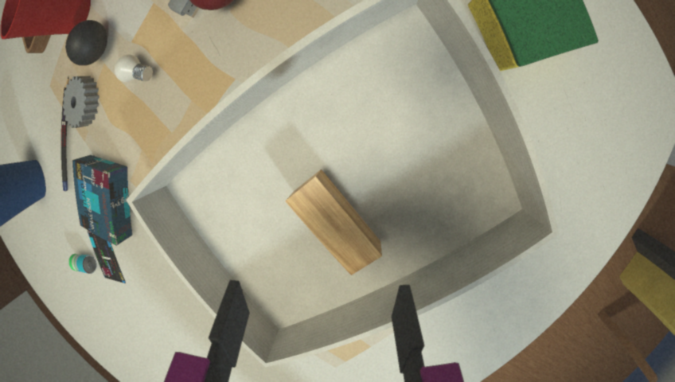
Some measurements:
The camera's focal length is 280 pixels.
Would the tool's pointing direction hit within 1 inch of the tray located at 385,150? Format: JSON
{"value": false}
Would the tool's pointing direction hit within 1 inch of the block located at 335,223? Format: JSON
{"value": true}
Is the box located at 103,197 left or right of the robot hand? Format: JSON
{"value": "left"}
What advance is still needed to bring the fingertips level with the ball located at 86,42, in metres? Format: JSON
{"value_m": 0.121}
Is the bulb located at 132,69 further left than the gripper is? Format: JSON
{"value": true}
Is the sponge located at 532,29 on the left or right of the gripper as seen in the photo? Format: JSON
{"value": "right"}
